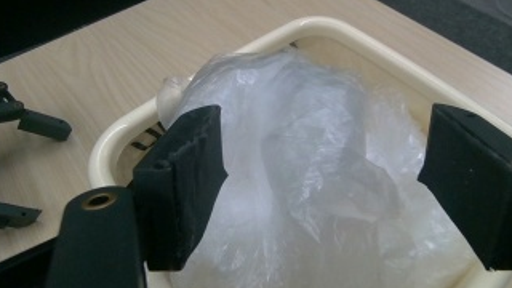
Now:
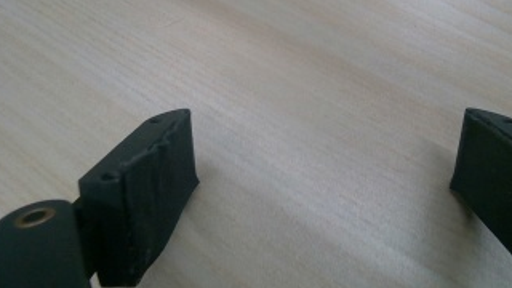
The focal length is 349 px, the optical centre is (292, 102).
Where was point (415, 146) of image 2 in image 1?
out of view
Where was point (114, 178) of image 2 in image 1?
on the gripper
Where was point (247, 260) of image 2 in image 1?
out of view
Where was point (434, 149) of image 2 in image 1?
out of view
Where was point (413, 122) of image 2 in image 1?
out of view
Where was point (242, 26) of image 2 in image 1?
out of view
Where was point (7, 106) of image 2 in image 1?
out of view
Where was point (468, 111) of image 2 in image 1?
on the gripper
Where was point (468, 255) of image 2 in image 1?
out of view
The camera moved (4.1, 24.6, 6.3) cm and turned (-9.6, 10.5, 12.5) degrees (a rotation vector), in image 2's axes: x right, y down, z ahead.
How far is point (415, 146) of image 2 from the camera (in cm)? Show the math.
In image 1: out of view, so can't triangulate
Depth ~ 10.8 cm
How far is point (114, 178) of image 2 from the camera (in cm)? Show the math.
In image 1: it moves with the camera, so can't triangulate
Depth ~ 5.9 cm
